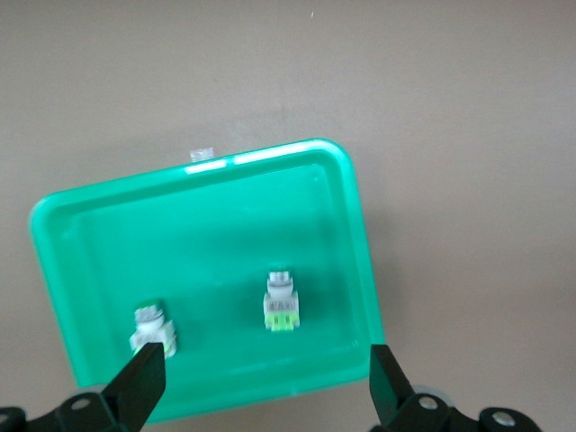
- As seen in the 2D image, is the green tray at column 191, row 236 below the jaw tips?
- no
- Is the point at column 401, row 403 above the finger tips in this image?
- no
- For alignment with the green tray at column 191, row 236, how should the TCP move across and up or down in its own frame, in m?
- left: 0.100 metres, up: 0.025 metres
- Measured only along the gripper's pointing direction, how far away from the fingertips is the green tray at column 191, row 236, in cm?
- 22.3 centimetres
